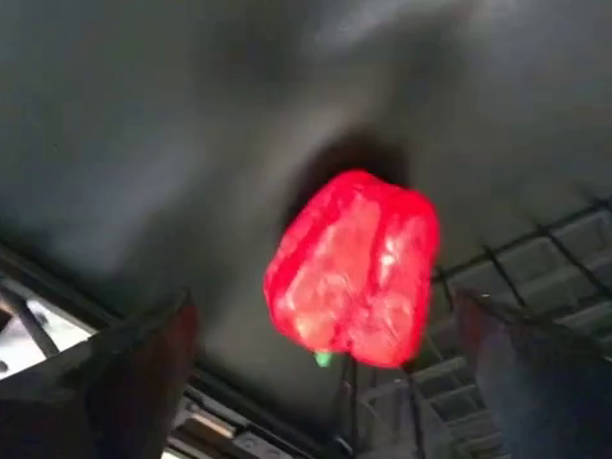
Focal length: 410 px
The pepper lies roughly 48 millimeters from the fingertips.
